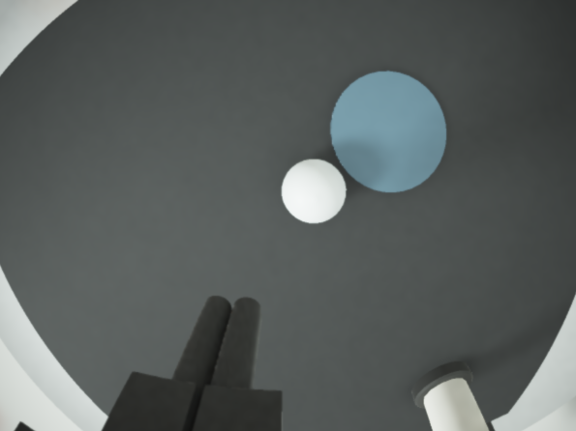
In the gripper's frame, the coaster at (388, 131) sits relative to its pointing line, up or down, at 9 cm up.
Measured from the camera, the coaster at (388, 131) is 17 cm away.
Centering the claw on the ball at (314, 190) means moving it 4 cm to the right and 5 cm up.
To center on the coaster at (388, 131), the arm must translate right.
Measured at the fingertips, my distance to the point at (453, 100) is 22 cm.
The left/right displacement of the point at (32, 302) relative to the tool tip is 41 cm to the left.
